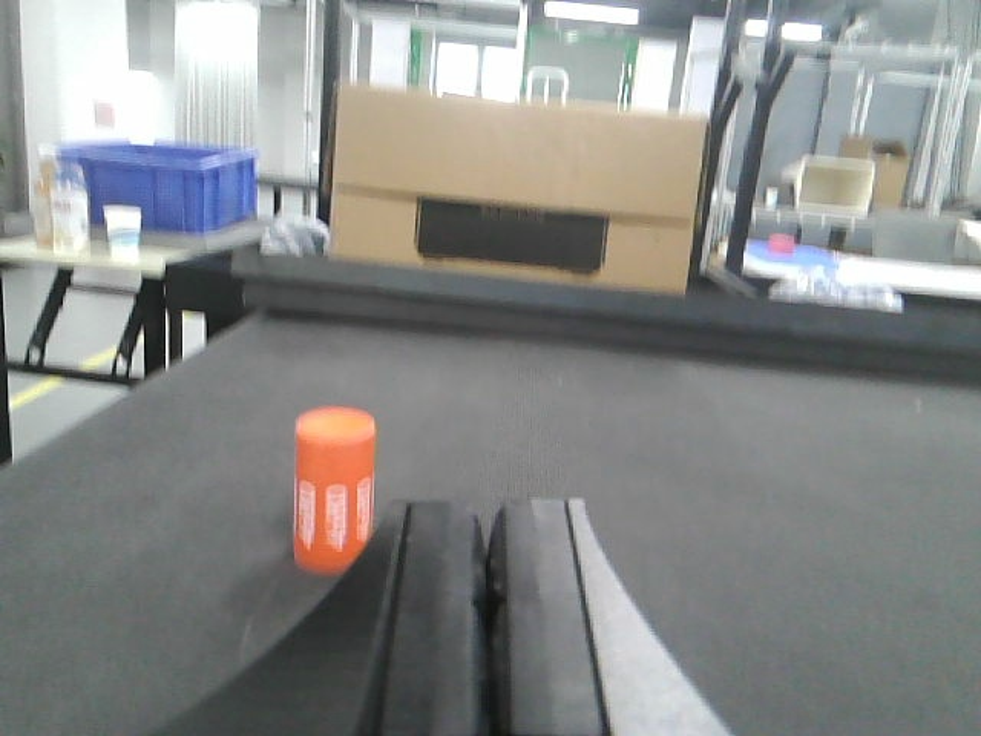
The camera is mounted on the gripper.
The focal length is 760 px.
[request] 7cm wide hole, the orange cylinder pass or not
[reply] Yes
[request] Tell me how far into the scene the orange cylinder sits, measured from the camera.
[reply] 40.8cm
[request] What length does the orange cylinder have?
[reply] 9.3cm
